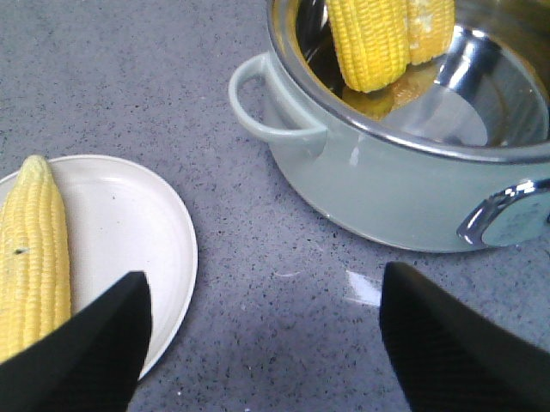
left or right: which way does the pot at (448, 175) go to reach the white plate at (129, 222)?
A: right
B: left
B

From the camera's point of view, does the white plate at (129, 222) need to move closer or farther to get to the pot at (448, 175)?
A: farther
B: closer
B

